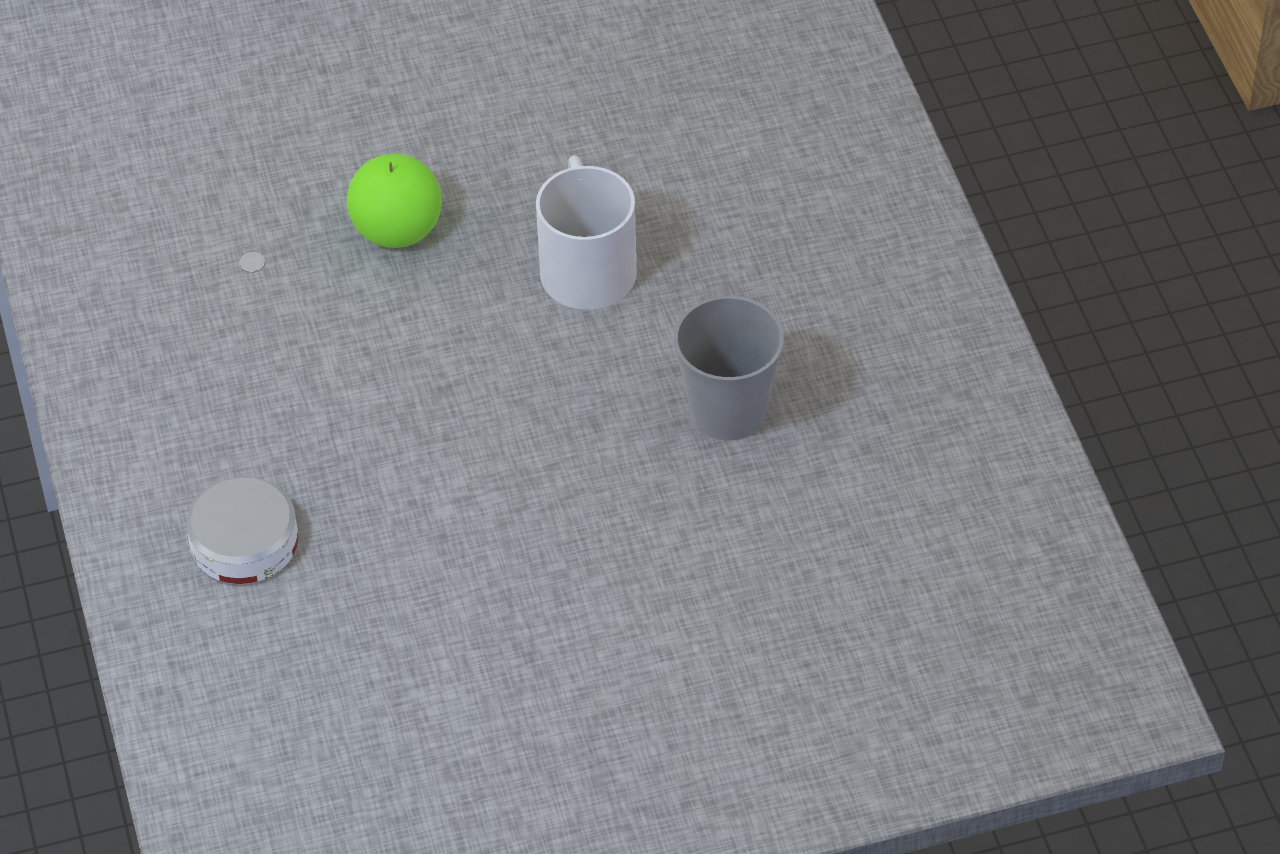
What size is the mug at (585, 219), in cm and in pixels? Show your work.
Real span ≈ 11.8 cm
Opposite edges: (584, 166), (589, 308)
Apparent span = √((589 - 584)² + (308 - 166)²) = 142 px
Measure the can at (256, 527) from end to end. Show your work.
Real span ≈ 8.3 cm
Opposite edges: (188, 539), (295, 521)
Apparent span = √((295 - 188)² + (539 - 521)²) = 109 px
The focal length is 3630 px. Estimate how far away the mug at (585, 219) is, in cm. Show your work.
Depth = focal length · real span / apparent span = 3630 · 11.8 / 142 = 301.6 cm
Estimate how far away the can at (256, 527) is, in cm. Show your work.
Depth = focal length · real span / apparent span = 3630 · 8.3 / 109 = 276.4 cm
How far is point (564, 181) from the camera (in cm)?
298.6
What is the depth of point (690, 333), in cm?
289.0
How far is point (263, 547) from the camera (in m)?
2.81
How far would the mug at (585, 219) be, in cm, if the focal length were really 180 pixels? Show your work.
Depth = focal length · real span / apparent span = 180 · 11.8 / 142 = 15.0 cm
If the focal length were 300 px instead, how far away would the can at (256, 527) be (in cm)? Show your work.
Depth = focal length · real span / apparent span = 300 · 8.3 / 109 = 22.8 cm
